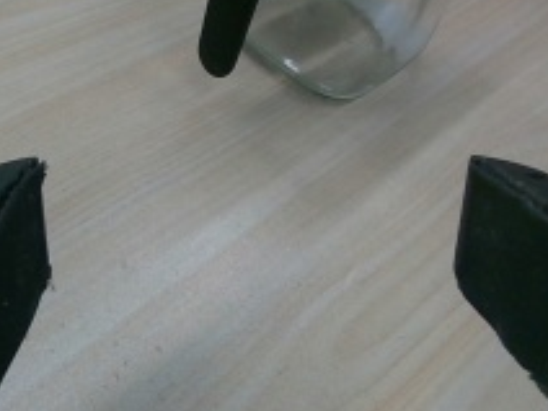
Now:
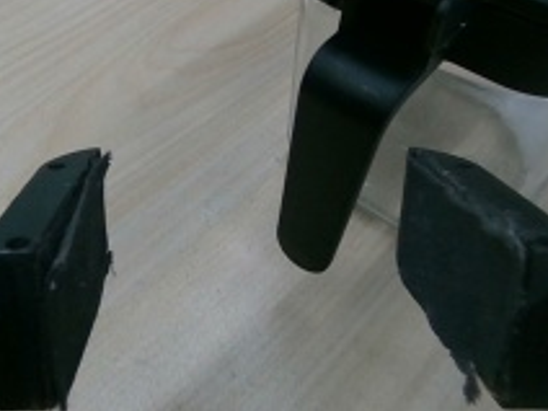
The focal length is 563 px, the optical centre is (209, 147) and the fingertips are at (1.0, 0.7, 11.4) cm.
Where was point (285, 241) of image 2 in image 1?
[203, 53]
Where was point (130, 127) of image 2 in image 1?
out of view
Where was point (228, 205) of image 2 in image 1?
[164, 48]
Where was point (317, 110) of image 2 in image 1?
out of view
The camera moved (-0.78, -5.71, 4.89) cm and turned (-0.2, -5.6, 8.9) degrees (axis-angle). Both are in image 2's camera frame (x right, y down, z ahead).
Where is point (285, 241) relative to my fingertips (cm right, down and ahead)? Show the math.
Same point in image 1: (203, 53)
Lens distortion: small
Without the rotation = (203, 53) rotated by (0.2, 5.6, -8.9) degrees = (243, 49)
Shift in y = 49 - 241 = -192 px
Pixels from centre = 49 - 147 = -98 px
Depth = (focal length · move down - pixels from centre · move ahead) / shift = (563 · (-5.71) - (-98) · 4.89) / (-192) = (-3214.73 - (-479.22)) / (-192) = -2735.51 / (-192) = 14.2 cm
Right of the camera = (x - centre x) · depth / focal length = (285 - 209) · 14.2 / 563 = 1.9 cm
Down from the camera = (y - centre y) · depth / focal length = (241 - 147) · 14.2 / 563 = 2.4 cm
Offset = (right, down, depth) - fingertips = (1.9, 2.4, 14.2) - (1.0, 0.7, 11.4) = (0.9, 1.7, 2.8) cm
Between the fingers? no
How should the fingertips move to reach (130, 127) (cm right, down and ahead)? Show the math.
Same point in image 1: out of view, so can't triangulate
Depth ≈ 19.8 cm
Right of the camera = (x - centre x) · depth / focal length = (130 - 209) · 19.8 / 563 = -2.8 cm
Down from the camera = (y - centre y) · depth / focal length = (127 - 147) · 19.8 / 563 = -0.7 cm
Offset = (right, down, depth) - fingertips = (-2.8, -0.7, 19.8) - (1.0, 0.7, 11.4) = (-3.8, -1.4, 8.4) cm
Between the fingers? no
